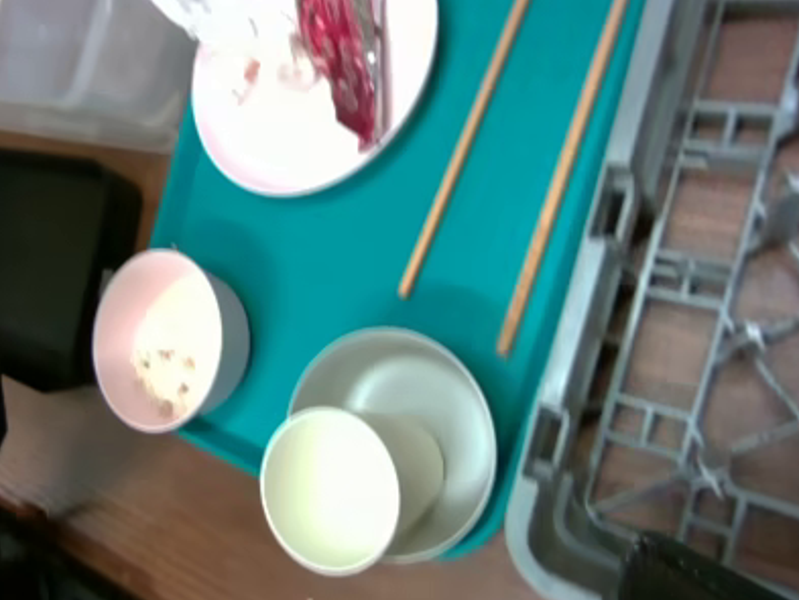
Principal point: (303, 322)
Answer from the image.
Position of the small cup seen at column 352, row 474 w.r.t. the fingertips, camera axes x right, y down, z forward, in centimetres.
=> [2.4, 3.7, 21.7]
